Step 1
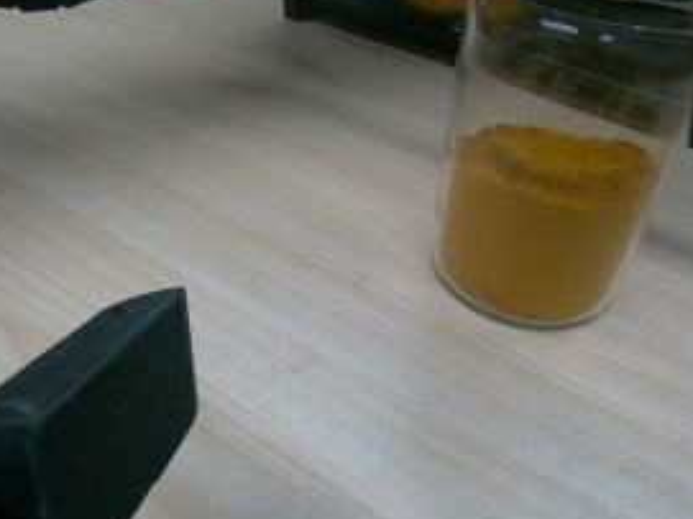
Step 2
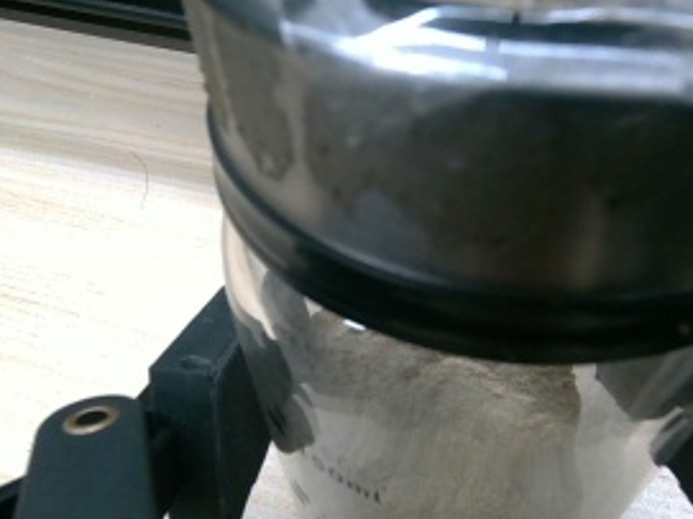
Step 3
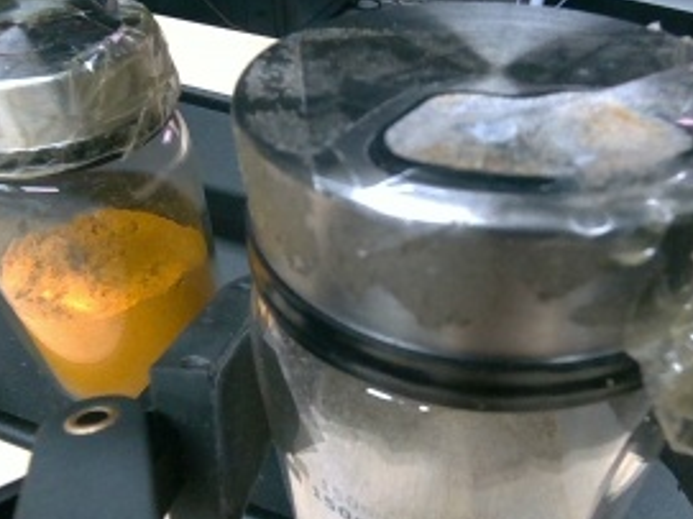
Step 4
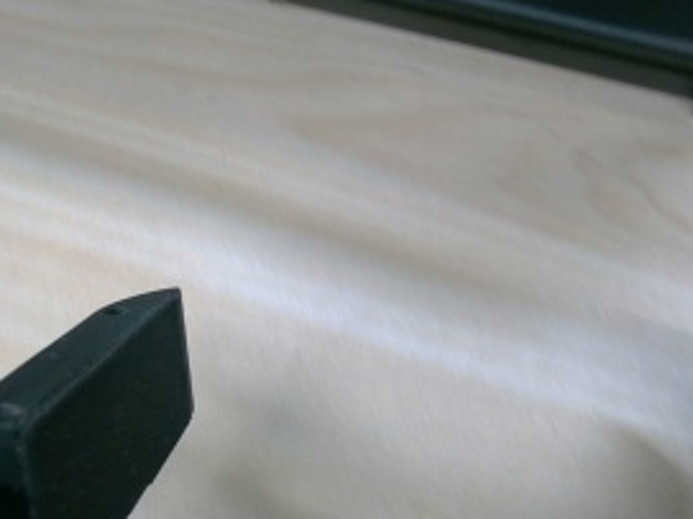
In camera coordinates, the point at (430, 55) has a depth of 7 inches.
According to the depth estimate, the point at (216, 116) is 6 inches from the camera.
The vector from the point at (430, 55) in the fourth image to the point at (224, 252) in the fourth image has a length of 3 inches.
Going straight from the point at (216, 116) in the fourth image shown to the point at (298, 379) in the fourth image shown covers 3 inches.
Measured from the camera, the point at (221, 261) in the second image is 7 inches away.
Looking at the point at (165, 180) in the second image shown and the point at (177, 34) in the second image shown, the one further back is the point at (177, 34) in the second image shown.
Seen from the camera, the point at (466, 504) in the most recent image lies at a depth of 4 inches.
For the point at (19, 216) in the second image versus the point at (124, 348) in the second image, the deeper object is the point at (19, 216) in the second image.
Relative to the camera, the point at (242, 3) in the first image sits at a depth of 13 inches.
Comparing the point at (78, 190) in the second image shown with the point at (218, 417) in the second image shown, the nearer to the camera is the point at (218, 417) in the second image shown.
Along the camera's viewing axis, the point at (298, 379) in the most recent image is 4 inches out.
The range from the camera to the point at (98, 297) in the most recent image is 5 inches.
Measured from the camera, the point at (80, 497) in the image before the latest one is 2 inches away.
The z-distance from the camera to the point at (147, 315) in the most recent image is 3 inches.
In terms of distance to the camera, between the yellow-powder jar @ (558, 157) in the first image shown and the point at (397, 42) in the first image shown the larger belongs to the point at (397, 42) in the first image shown.
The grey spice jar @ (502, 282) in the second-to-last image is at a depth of 2 inches.
